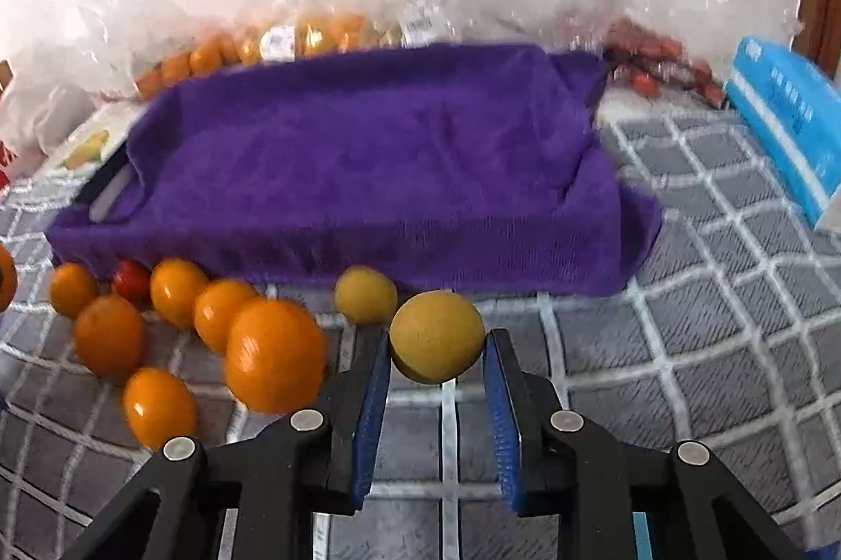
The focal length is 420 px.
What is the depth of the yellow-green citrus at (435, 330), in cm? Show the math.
Real size ≈ 2.5 cm
Opposite edges: (427, 292), (447, 381)
Apparent size = sqrt((447 - 427)^2 + (381 - 292)^2) = 91 px
Depth = focal length * real size / apparent size = 420 * 2.5 / 91 = 11.5 cm
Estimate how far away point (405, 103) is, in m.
0.30
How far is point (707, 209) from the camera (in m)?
0.20
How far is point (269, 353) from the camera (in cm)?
13.1
